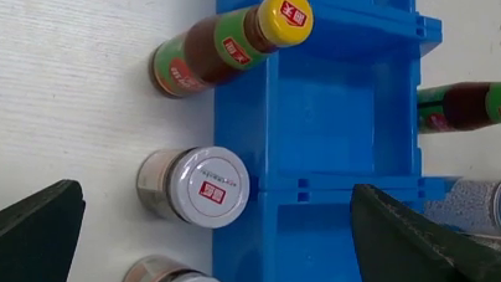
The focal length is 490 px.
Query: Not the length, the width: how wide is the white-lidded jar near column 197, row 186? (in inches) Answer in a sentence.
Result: For the white-lidded jar near column 197, row 186, the width is 2.1 inches.
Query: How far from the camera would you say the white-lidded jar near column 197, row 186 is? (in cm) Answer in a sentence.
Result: The distance between the lens and the white-lidded jar near column 197, row 186 is 35.7 centimeters.
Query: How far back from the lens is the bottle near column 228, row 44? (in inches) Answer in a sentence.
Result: Measured from the camera, the bottle near column 228, row 44 is 12.8 inches away.
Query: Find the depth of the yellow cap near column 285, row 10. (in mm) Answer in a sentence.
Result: Looking through the camera, the yellow cap near column 285, row 10 is about 287 millimeters away.
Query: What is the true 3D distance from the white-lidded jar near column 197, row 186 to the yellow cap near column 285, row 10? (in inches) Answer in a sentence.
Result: A straight line from the white-lidded jar near column 197, row 186 to the yellow cap near column 285, row 10 would be 5.6 inches long.
